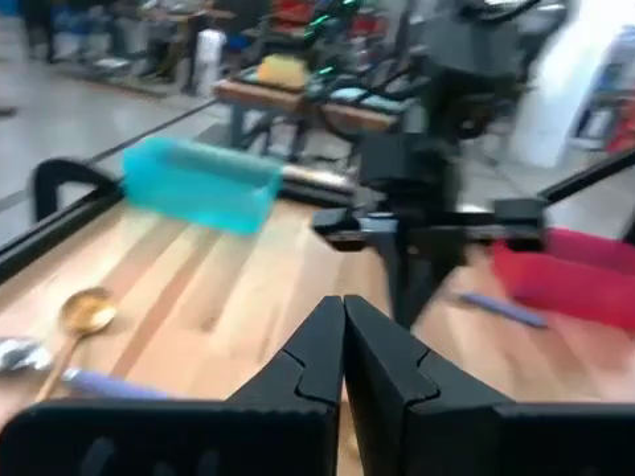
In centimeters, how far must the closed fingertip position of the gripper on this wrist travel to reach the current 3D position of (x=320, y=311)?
1.8

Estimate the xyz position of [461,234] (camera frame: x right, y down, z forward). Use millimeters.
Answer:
(104, -2, 313)

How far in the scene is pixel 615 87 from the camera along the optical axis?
4717 mm

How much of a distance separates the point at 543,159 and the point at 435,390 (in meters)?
5.577

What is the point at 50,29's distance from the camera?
4.836 meters

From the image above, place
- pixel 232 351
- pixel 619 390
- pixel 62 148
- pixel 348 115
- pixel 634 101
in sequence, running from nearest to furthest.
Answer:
pixel 232 351, pixel 619 390, pixel 348 115, pixel 62 148, pixel 634 101

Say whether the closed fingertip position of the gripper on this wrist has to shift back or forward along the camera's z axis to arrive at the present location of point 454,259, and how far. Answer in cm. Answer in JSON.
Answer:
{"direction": "forward", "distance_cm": 21.5}

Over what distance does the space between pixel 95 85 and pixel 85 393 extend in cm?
531.5

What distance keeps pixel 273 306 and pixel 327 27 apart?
171.1 centimetres

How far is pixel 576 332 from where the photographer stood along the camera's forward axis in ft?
1.588

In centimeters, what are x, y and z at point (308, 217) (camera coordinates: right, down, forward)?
(-1.3, -3.0, 62.2)

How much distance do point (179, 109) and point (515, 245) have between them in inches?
189.74

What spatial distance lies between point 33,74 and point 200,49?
178.5 centimetres

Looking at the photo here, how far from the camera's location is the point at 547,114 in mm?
4734

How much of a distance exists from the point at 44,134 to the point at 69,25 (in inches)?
100.76

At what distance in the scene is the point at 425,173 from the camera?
11.95 inches

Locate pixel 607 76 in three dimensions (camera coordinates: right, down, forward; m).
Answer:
(3.136, -1.752, 4.679)

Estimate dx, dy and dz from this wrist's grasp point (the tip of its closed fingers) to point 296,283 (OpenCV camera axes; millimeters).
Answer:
(-29, 28, 345)

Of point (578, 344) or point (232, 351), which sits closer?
point (232, 351)

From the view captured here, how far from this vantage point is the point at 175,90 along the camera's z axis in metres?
5.142

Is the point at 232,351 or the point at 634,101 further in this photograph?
the point at 634,101

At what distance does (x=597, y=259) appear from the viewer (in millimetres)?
589

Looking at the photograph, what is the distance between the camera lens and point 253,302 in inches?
16.10

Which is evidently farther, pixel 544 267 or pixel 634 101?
pixel 634 101

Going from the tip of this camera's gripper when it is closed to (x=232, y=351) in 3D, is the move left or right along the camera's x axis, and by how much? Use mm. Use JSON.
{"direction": "left", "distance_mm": 76}

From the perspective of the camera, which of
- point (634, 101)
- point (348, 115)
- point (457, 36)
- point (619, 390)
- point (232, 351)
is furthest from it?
point (634, 101)

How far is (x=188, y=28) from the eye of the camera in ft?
15.907
